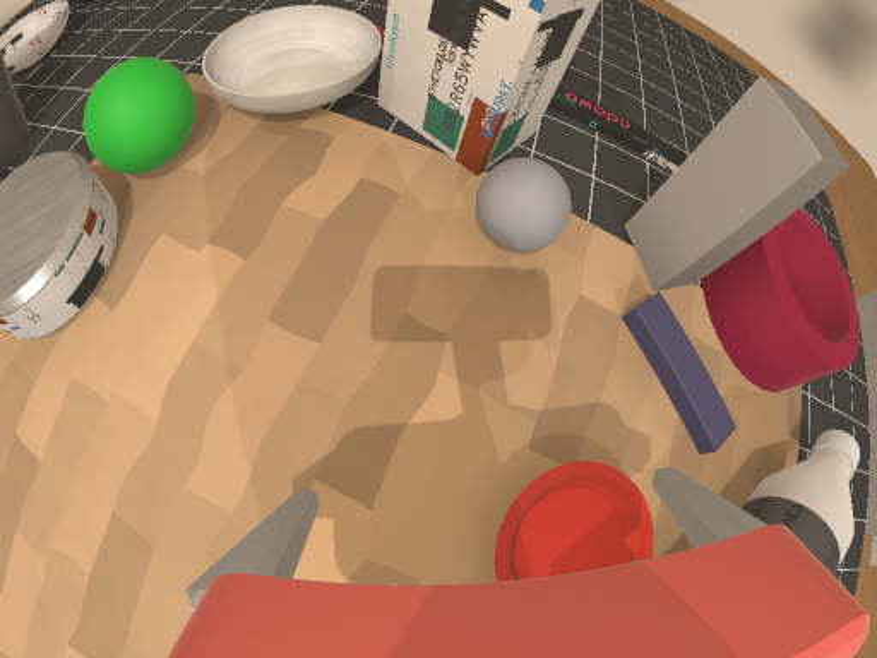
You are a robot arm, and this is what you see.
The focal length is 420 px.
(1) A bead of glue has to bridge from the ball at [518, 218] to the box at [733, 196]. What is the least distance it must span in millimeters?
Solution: 47
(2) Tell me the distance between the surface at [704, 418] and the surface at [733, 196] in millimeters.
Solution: 95
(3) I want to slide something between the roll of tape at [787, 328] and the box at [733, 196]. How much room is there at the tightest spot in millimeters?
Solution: 6
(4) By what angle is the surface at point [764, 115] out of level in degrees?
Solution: 90
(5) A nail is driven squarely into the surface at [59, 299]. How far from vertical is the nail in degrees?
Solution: 90
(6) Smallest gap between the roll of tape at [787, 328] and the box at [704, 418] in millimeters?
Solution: 34
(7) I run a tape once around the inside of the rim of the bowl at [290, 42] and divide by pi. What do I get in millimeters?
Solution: 95
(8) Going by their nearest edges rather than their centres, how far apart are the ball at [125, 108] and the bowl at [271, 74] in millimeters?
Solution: 10
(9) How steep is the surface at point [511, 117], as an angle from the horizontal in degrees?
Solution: 90
